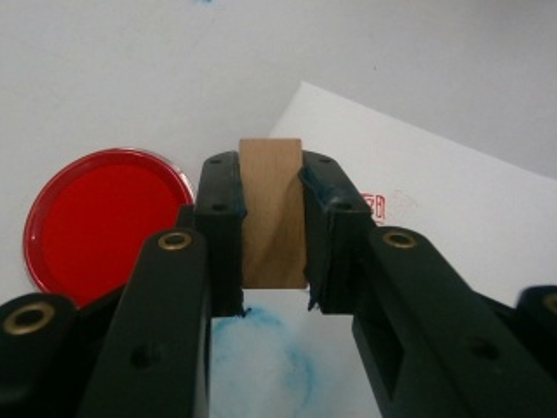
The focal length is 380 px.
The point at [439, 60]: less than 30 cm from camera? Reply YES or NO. YES
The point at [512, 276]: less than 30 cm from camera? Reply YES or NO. YES
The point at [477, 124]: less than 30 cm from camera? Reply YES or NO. YES
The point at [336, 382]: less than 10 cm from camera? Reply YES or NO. NO
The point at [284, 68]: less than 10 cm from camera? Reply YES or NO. NO
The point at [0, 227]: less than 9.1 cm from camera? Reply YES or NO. NO
